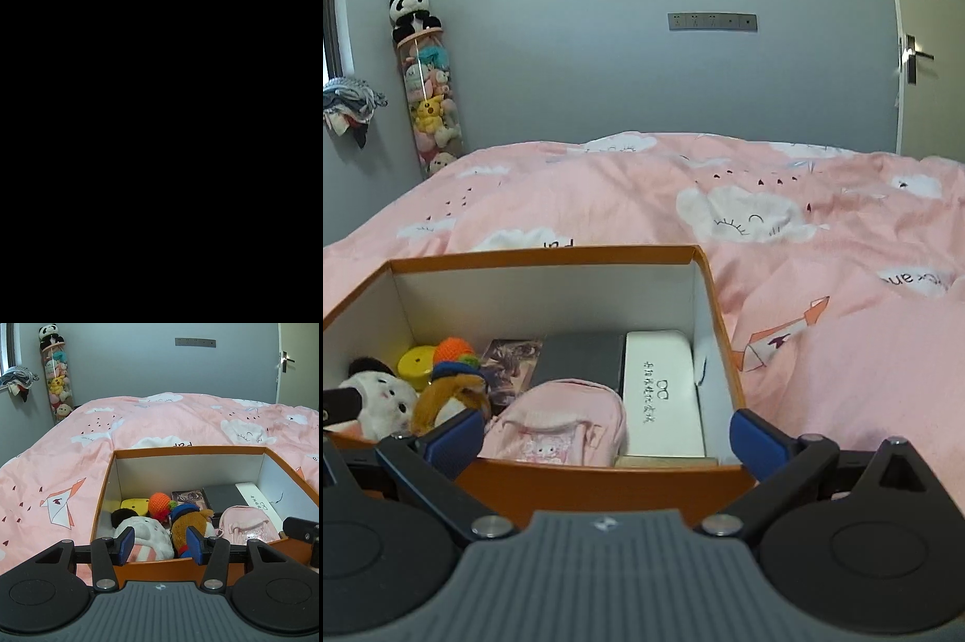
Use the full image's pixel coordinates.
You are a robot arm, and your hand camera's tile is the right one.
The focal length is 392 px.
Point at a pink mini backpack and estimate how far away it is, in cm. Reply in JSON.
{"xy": [562, 423], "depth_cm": 23.1}
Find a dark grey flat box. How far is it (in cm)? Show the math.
Location: (580, 358)
Edge pixels: (539, 355), (624, 362)
Size in the image = √((624 − 539)² + (362 − 355)²) = 85 px
Physical size ≈ 7.3 cm
Depth = focal length × physical size / size in the image = 392 × 7.3 / 85 = 33.7 cm
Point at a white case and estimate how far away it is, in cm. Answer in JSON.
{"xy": [661, 386], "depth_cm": 30.0}
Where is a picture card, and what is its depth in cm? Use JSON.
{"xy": [509, 360], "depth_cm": 34.4}
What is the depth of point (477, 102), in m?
1.867
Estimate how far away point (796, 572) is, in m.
0.043
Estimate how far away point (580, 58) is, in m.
1.655
